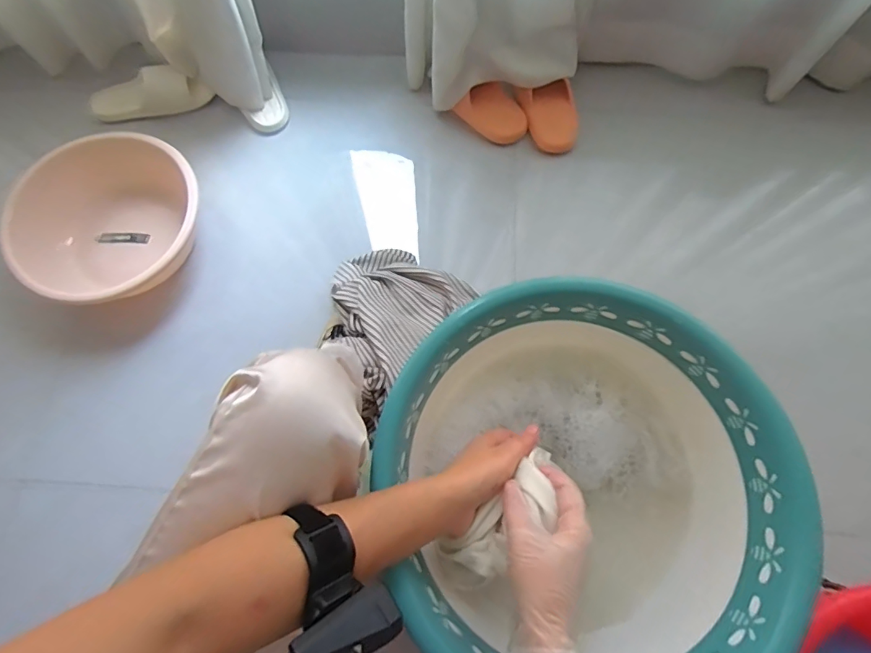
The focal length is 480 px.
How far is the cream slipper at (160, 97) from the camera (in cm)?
99.2
